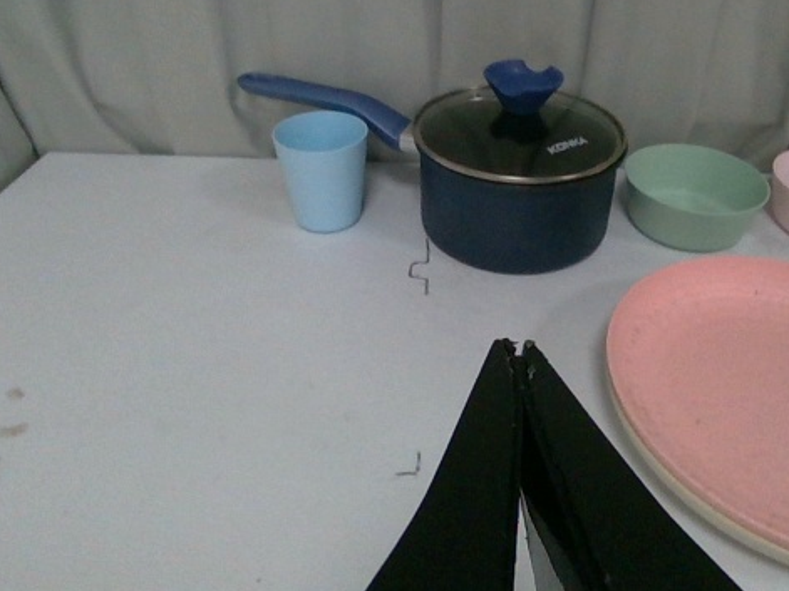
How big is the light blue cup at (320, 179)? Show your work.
Real span ~ 10.5 cm
Edge pixels: (320, 111), (320, 231)
Apparent span = 231 - 111 = 120 px
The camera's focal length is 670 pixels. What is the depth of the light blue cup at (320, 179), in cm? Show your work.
Depth = focal length * real span / apparent span = 670 * 10.5 / 120 = 58.6 cm
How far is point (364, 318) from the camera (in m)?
0.479
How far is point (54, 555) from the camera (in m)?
0.331
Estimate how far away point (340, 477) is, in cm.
36.8
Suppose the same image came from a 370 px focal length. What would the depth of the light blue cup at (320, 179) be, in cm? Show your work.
Depth = focal length * real span / apparent span = 370 * 10.5 / 120 = 32.4 cm
